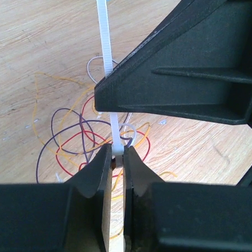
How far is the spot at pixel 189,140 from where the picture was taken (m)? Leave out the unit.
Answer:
0.403
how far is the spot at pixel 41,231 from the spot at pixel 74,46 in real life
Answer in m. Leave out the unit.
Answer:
0.438
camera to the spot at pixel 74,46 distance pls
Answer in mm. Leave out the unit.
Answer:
425
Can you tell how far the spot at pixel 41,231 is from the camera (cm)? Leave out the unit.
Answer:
3.4
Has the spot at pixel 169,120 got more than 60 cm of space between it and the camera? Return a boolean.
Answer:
false
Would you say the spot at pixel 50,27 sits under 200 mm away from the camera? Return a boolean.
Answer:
false
